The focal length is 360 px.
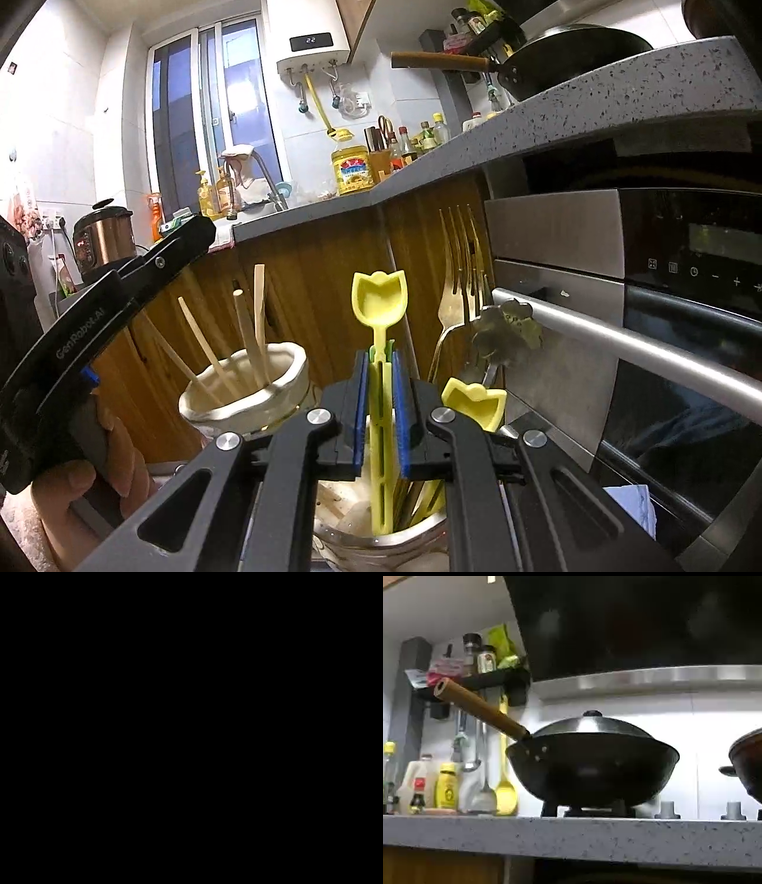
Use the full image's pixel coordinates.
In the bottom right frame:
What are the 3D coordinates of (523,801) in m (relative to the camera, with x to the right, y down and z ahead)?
(-0.146, 0.212, 1.057)

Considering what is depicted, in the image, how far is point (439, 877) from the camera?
0.433 m

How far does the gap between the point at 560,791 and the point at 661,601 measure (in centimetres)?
58.9

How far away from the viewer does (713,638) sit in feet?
2.957

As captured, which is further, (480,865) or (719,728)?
(719,728)

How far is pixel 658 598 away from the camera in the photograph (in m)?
0.912

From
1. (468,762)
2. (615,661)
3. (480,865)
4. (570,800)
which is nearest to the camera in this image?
(480,865)

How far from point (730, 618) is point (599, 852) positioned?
0.788m

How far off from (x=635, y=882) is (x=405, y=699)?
3.607 feet

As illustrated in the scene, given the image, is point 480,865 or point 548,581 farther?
point 548,581

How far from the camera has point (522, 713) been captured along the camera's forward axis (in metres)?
1.142

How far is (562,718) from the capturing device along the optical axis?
3.597 ft

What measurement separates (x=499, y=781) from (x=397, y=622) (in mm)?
723

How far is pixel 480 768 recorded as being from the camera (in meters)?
1.100

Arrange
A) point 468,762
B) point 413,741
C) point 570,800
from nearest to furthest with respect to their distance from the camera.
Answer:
1. point 570,800
2. point 468,762
3. point 413,741

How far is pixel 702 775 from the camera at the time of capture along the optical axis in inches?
35.67

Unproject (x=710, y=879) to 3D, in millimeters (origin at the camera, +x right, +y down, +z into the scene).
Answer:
(195, 182, 433)

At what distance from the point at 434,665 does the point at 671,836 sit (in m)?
1.087

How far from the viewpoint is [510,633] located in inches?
45.11

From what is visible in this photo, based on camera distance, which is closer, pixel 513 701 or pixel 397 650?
pixel 513 701

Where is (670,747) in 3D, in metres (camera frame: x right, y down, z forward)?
(0.183, 0.024, 0.659)

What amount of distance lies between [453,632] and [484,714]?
35.21 inches

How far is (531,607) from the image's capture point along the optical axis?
99.8 centimetres
